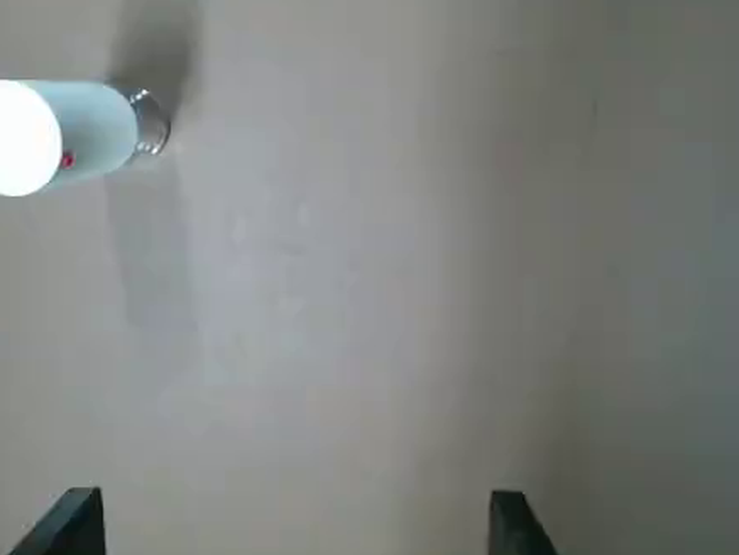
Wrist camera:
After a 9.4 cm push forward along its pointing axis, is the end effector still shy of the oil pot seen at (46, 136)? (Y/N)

Y

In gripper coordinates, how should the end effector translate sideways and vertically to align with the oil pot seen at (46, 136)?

Left: 0.143 m; up: 0.104 m

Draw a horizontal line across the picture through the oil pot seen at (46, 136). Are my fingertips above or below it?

Below

